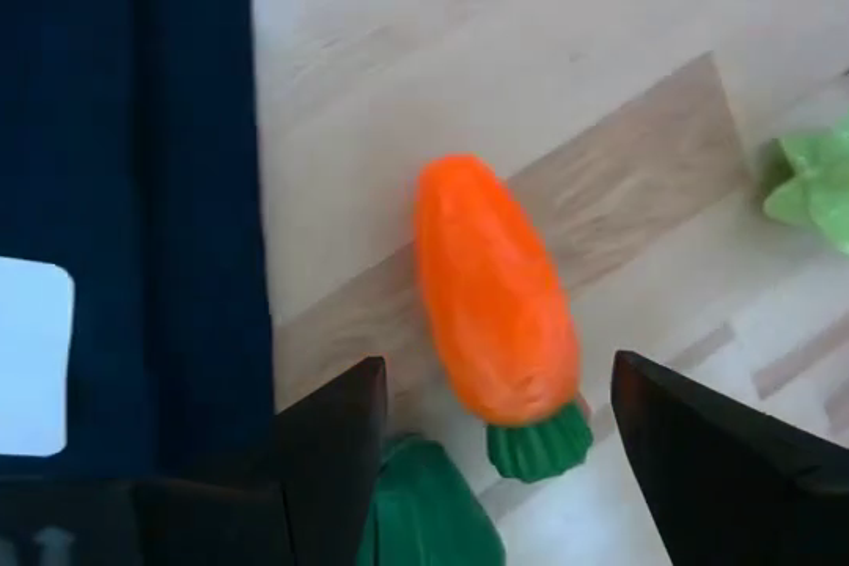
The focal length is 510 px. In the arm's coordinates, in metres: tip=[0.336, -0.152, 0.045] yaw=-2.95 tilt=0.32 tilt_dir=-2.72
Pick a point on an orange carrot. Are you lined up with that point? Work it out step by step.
Orange carrot: pixel (496, 307)
Spot straight below the gripper: (468, 346)
Offset right in the image ≈ 0.006 m
Offset up in the image ≈ 0.010 m
Image right, in the arm's axes = (cos(yaw), sin(yaw)) = (cos(-2.95), sin(-2.95)) = (-0.982, -0.190)
Image up, in the arm's axes = (-sin(yaw), cos(yaw)) = (0.190, -0.982)
Move = offset right × image right + offset up × image up = 0.006 × (-0.982, -0.190) + 0.010 × (0.190, -0.982) = (-0.004, -0.011) m
Target = tip + move = (0.336, -0.152) + (-0.004, -0.011) = (0.332, -0.163) m
Length of the move = √((-0.004)² + (-0.011)²) = 0.012 m
Lined up (within 0.02 m)? 0.012 < 0.02, so yes
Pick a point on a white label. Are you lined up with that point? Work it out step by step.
White label: pixel (2, 354)
Spot straight below the gripper: (468, 346)
Offset right in the image ≈ -0.108 m
Offset up in the image ≈ 0.002 m
Image right, in the arm's axes = (cos(yaw), sin(yaw)) = (cos(-2.95), sin(-2.95)) = (-0.982, -0.190)
Image up, in the arm's axes = (-sin(yaw), cos(yaw)) = (0.190, -0.982)
Move = offset right × image right + offset up × image up = -0.108 × (-0.982, -0.190) + 0.002 × (0.190, -0.982) = (0.106, 0.019) m
Target = tip + move = (0.336, -0.152) + (0.106, 0.019) = (0.442, -0.133) m
Length of the move = √(0.106² + 0.019²) = 0.108 m
Lined up (within 0.02 m)? 0.108 ≥ 0.02, so no
